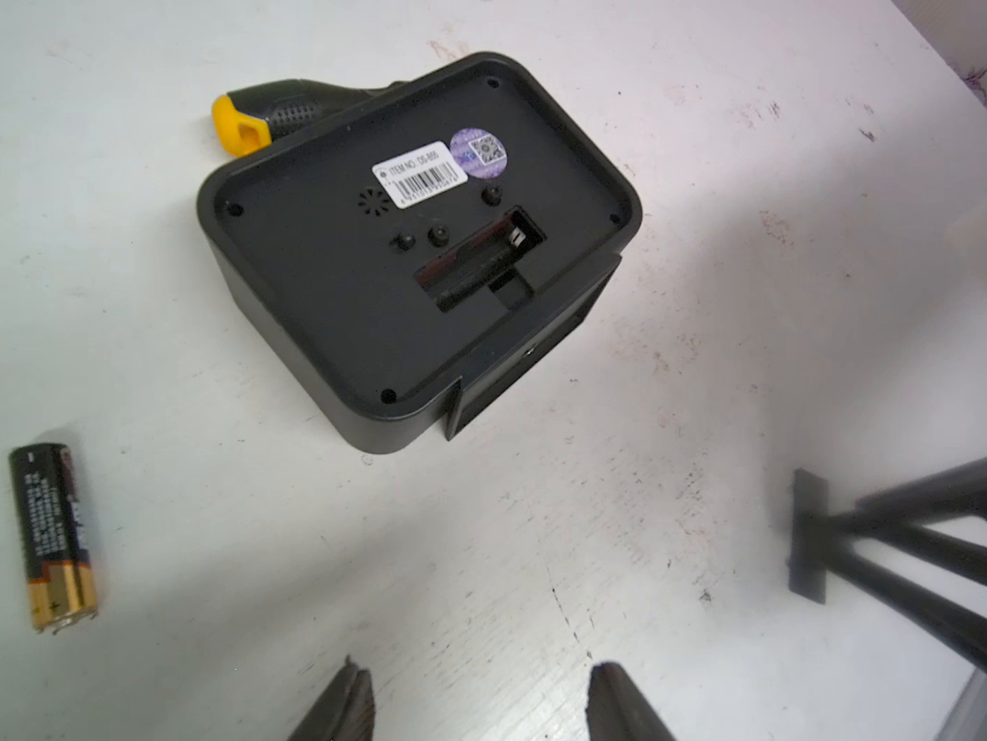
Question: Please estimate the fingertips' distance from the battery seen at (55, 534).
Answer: The fingertips are 13 centimetres from the battery seen at (55, 534).

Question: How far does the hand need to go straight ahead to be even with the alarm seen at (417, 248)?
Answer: That'd be 11 centimetres.

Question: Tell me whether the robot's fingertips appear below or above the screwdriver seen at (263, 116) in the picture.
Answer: In the picture, the robot's fingertips are below the screwdriver seen at (263, 116).

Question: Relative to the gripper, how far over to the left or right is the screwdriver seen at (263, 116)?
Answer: Roughly 8 centimetres to the left.

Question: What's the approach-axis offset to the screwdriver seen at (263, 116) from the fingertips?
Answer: Something like 15 centimetres.

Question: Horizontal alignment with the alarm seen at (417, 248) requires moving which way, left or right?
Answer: left

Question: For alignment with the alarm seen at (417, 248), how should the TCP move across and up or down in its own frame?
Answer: The sideways and vertical offset from the gripper's axis to the alarm seen at (417, 248) is 2 centimetres to the left and 6 centimetres up.

